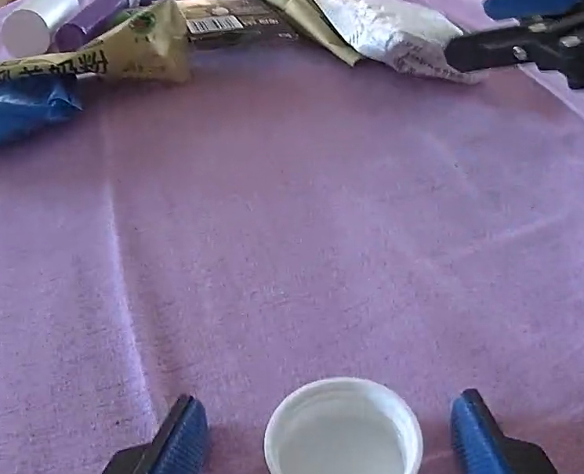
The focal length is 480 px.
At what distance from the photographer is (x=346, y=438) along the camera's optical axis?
0.106m

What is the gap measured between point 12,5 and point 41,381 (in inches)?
15.30

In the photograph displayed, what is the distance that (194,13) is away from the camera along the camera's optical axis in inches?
9.76

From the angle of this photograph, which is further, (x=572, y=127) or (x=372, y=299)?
(x=572, y=127)

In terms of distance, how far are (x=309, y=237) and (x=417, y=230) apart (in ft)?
0.128

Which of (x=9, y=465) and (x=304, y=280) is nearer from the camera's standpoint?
(x=9, y=465)

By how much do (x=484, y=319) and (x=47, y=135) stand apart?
20.2 centimetres

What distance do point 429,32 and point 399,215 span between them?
0.120 metres

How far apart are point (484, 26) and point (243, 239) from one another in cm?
27.3

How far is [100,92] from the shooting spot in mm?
233

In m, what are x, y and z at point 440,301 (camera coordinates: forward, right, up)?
(0.148, 0.047, -0.020)

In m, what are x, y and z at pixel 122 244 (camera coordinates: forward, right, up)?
(0.160, -0.058, -0.002)

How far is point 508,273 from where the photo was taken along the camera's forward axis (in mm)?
156

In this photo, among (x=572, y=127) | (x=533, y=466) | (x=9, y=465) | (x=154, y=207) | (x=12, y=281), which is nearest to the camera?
(x=533, y=466)

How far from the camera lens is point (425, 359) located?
13.3 cm

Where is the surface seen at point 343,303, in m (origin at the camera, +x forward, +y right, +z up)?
(0.146, 0.016, -0.020)

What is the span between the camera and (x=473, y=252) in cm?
16.2

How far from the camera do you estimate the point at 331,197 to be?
0.587ft

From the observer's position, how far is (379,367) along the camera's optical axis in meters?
0.131

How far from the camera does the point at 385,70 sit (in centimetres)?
25.3

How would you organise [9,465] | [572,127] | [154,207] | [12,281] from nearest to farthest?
1. [9,465]
2. [12,281]
3. [154,207]
4. [572,127]

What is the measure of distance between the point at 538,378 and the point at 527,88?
0.193 m

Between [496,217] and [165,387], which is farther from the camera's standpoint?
[496,217]
